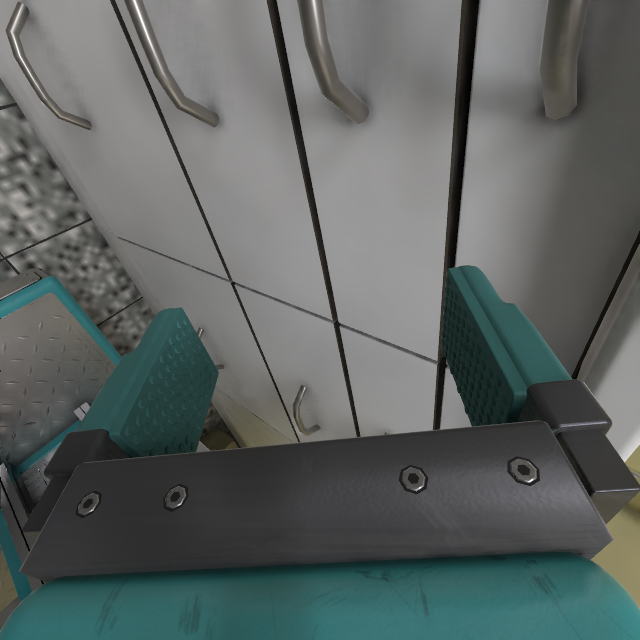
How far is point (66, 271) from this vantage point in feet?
2.251

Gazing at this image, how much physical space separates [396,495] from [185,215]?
1.382 feet

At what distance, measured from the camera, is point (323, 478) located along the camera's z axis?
61 millimetres

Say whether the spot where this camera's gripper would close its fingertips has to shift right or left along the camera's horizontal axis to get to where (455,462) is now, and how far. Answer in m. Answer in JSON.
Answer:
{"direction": "right", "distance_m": 0.024}

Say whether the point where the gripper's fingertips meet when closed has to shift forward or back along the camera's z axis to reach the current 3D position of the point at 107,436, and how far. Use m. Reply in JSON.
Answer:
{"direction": "back", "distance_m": 0.046}

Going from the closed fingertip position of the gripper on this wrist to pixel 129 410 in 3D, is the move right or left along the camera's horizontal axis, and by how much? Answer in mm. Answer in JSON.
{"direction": "left", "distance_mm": 50}

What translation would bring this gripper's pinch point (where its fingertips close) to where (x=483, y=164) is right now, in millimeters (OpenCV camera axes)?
(83, -81, 39)

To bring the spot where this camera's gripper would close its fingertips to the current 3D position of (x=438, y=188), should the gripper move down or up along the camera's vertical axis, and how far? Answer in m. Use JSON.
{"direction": "up", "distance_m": 0.077}

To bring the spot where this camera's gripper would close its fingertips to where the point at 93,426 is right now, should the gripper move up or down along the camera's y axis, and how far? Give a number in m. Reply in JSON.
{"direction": "down", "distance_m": 0.025}

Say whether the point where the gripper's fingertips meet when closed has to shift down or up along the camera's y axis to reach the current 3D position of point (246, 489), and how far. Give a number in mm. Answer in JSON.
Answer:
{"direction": "down", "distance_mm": 28}

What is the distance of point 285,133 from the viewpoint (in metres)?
0.237

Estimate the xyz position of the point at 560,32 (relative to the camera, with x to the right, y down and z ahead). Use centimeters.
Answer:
(7.4, -8.8, 10.4)

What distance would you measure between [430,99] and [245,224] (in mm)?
214

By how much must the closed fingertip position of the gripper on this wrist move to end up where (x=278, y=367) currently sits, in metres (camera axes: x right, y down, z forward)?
(-0.063, 0.070, 0.386)

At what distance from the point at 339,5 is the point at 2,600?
104.6 centimetres

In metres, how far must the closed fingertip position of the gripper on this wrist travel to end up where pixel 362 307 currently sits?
0.174

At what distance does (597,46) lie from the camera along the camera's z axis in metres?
0.123

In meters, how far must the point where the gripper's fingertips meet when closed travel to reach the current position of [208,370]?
0.048

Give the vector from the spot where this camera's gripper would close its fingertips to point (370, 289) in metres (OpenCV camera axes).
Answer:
(0.042, -0.028, 0.148)

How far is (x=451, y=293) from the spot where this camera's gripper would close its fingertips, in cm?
4.9
